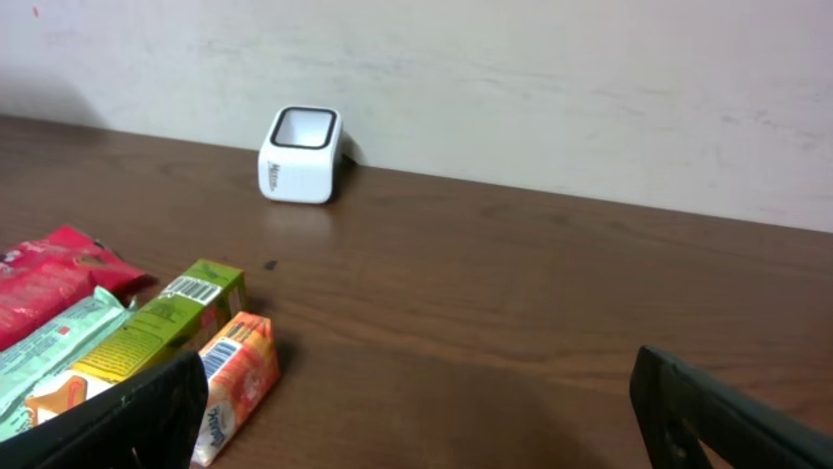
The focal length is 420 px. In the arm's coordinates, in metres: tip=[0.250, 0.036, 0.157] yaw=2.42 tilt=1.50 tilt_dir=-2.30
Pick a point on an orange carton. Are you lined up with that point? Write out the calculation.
Orange carton: at (238, 356)
Where the gripper would land if lowered straight down: below the picture
Gap right in the picture ≈ -0.094 m
Gap up in the picture ≈ 0.109 m
Picture right, in the arm's axes = (cos(yaw), sin(yaw)) = (cos(2.42), sin(2.42)) = (-0.751, 0.661)
Picture up, in the arm's axes = (-sin(yaw), cos(yaw)) = (-0.661, -0.751)
Move = gap right · picture right + gap up · picture up = -0.094 · (-0.751, 0.661) + 0.109 · (-0.661, -0.751) = (-0.001, -0.144) m
Target = tip + move = (0.250, 0.036) + (-0.001, -0.144) = (0.249, -0.108) m
Length of the move = √((-0.001)² + (-0.144)²) = 0.144 m
Lined up (within 0.02 m)? 0.144 ≥ 0.02, so no
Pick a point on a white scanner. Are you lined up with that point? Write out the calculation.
White scanner: at (300, 156)
Where the gripper would land if lowered straight down: below the picture
Gap right in the picture ≈ -0.127 m
Gap up in the picture ≈ 0.400 m
Picture right, in the arm's axes = (cos(yaw), sin(yaw)) = (cos(2.42), sin(2.42)) = (-0.751, 0.661)
Picture up, in the arm's axes = (-sin(yaw), cos(yaw)) = (-0.661, -0.751)
Move = gap right · picture right + gap up · picture up = -0.127 · (-0.751, 0.661) + 0.400 · (-0.661, -0.751) = (-0.169, -0.384) m
Target = tip + move = (0.250, 0.036) + (-0.169, -0.384) = (0.081, -0.348) m
Length of the move = √((-0.169)² + (-0.384)²) = 0.420 m
Lined up (within 0.02 m)? 0.420 ≥ 0.02, so no
